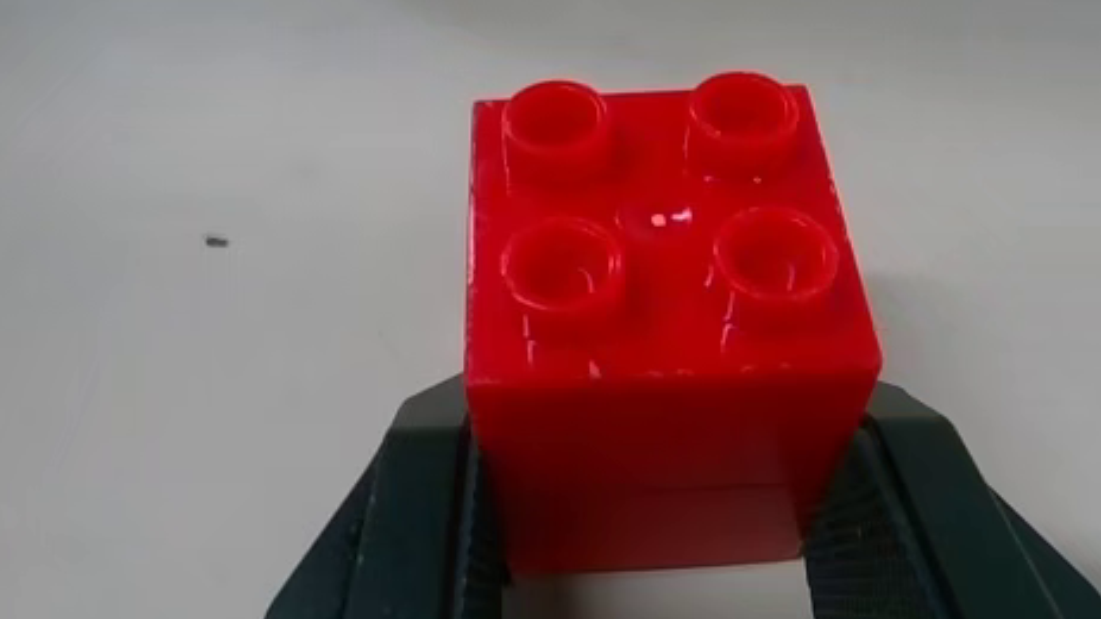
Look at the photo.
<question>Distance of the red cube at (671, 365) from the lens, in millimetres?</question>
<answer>71 millimetres</answer>
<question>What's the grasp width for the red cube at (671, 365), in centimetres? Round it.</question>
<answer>3 centimetres</answer>
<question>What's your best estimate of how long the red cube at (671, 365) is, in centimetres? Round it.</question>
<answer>4 centimetres</answer>
